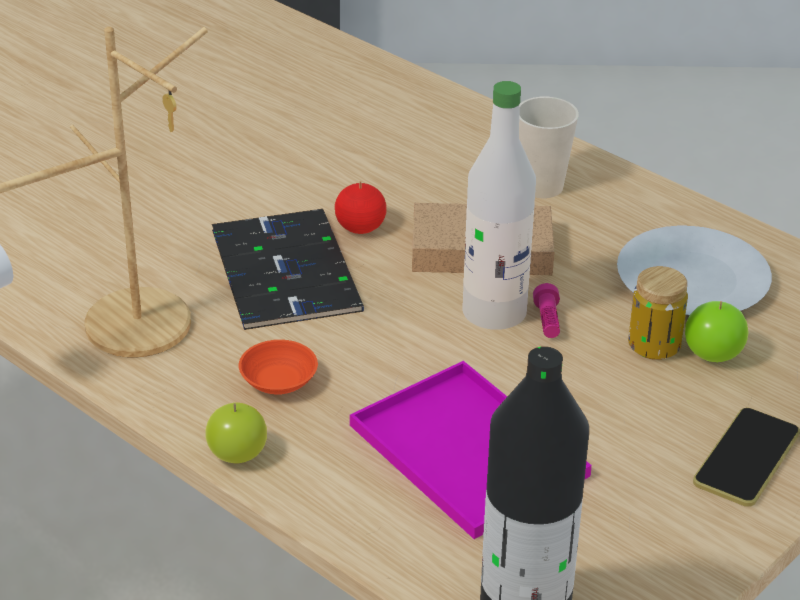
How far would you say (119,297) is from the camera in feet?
6.702

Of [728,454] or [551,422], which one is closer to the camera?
[551,422]

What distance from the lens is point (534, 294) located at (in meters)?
2.046

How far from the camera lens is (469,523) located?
1.747m

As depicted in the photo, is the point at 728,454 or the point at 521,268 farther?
the point at 521,268

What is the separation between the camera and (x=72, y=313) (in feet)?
6.693

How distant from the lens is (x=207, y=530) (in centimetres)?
307.0

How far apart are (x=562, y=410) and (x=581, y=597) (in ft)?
0.895

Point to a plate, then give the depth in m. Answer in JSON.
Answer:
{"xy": [702, 263], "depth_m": 2.129}

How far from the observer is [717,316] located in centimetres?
194.7

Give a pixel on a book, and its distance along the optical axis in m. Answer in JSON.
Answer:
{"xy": [286, 269], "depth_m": 2.099}

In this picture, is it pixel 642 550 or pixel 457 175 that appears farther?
pixel 457 175

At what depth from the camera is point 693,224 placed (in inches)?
86.74

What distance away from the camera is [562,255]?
7.040ft

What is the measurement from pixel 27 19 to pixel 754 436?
1.327 meters

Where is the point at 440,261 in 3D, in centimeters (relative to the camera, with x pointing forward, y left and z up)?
(210.3, -4.9, 4.7)

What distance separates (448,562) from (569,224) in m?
0.615

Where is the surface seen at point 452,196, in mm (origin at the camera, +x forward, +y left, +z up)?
(2247, -68, 134)

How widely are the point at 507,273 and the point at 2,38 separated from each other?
3.238ft
